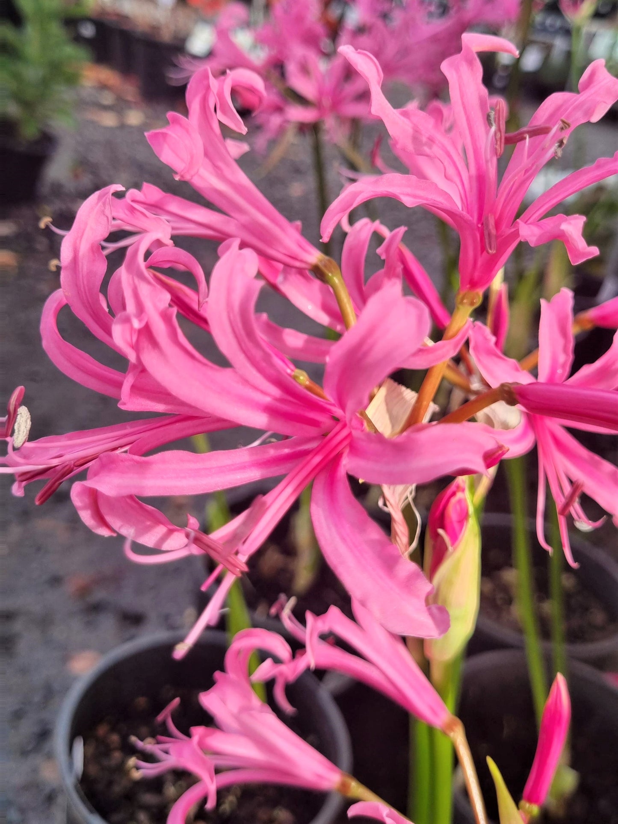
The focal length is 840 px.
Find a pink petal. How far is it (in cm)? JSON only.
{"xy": [195, 469], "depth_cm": 14.0}
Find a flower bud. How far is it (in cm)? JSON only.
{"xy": [454, 565], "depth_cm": 15.8}
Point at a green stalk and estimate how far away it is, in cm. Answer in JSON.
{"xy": [527, 582], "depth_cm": 24.4}
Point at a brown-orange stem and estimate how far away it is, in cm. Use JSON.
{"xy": [441, 369], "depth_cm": 15.4}
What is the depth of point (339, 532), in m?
0.134
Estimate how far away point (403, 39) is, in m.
0.354
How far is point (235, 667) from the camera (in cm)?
18.1
